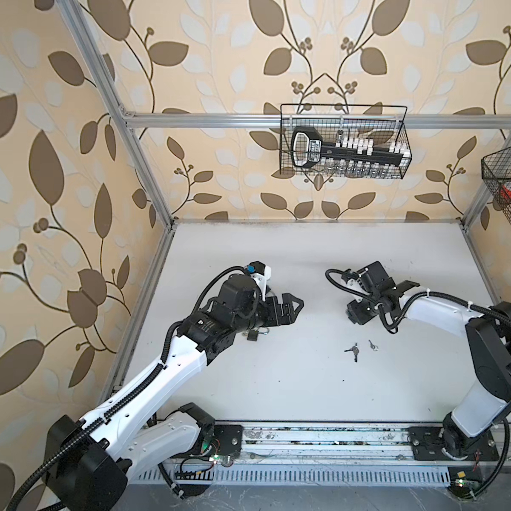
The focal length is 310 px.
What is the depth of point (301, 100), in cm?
90.7
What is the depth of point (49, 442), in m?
0.403
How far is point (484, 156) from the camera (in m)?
0.863
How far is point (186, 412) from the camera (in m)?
0.656
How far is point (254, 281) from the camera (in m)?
0.608
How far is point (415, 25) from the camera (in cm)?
77.0
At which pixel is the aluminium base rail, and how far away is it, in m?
(299, 443), 0.760 m
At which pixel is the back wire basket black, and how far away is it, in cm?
(317, 141), 84.0 cm
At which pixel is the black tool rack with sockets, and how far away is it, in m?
(348, 156), 0.867 m
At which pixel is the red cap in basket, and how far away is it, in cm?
(510, 190), 89.3 cm
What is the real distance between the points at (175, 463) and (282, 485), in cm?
25.4
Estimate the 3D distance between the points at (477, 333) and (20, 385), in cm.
84.6
